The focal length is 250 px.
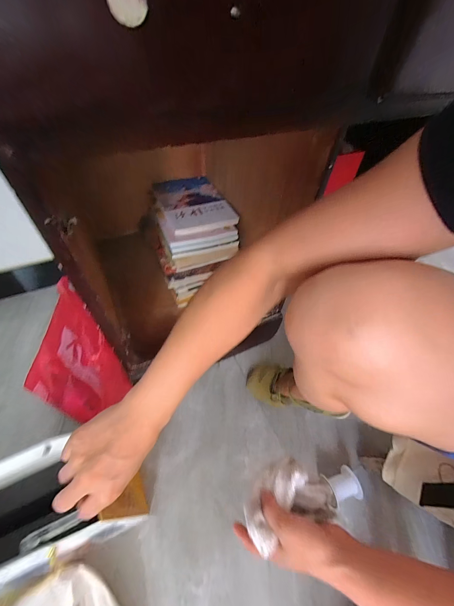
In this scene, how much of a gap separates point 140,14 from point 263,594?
727 mm

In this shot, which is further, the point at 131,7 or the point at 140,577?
the point at 140,577

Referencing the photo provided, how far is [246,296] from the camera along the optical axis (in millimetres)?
263

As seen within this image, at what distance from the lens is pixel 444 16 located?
0.859 feet

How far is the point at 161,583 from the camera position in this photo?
41.9 centimetres

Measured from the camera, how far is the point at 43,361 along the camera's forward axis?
0.576 metres

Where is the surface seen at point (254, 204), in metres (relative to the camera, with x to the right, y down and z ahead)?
(0.062, -0.222, 0.570)

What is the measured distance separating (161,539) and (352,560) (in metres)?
0.358

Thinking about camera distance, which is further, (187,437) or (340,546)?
(187,437)

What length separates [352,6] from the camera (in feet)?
0.843

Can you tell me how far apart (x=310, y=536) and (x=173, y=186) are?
752 millimetres

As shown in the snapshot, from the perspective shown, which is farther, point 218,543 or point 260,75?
point 218,543

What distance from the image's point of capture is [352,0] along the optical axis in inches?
9.90

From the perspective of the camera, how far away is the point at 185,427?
55.9 centimetres

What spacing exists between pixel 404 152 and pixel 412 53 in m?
0.199

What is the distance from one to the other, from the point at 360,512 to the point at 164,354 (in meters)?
0.541

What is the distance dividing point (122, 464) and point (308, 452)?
0.443m

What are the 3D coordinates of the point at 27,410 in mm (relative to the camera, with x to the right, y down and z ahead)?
(-445, 240, 562)

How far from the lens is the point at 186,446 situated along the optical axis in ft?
1.773

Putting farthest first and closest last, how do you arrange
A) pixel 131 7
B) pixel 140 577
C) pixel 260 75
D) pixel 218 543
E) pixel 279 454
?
pixel 279 454 > pixel 218 543 > pixel 140 577 > pixel 260 75 > pixel 131 7

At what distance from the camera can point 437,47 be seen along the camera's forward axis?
0.949 feet

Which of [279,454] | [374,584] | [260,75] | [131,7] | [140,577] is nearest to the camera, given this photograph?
[131,7]

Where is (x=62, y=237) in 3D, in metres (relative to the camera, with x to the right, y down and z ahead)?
(-0.174, -0.070, 0.267)
